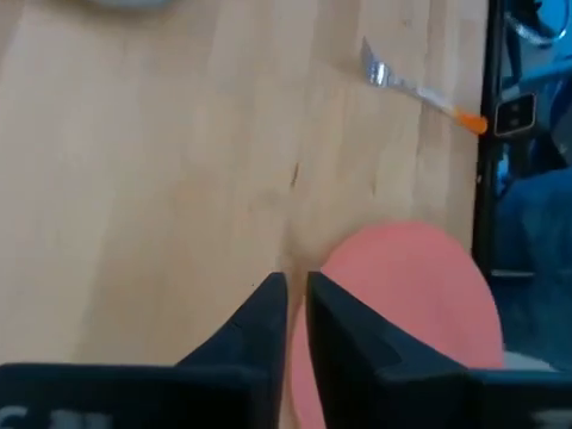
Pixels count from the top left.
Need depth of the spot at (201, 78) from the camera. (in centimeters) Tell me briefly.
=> In this image, the depth of the spot at (201, 78) is roughly 31.7 centimeters.
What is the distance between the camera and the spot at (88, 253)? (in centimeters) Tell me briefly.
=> The camera is separated from the spot at (88, 253) by 26.4 centimeters.
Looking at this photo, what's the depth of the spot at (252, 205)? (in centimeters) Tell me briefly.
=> The range from the camera to the spot at (252, 205) is 32.9 centimeters.
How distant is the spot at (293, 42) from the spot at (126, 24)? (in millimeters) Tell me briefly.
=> The distance separating the spot at (126, 24) and the spot at (293, 42) is roughly 150 millimeters.
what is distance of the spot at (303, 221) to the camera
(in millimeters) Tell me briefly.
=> The spot at (303, 221) is at a depth of 351 millimeters.
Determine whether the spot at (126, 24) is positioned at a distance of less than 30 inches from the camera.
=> yes
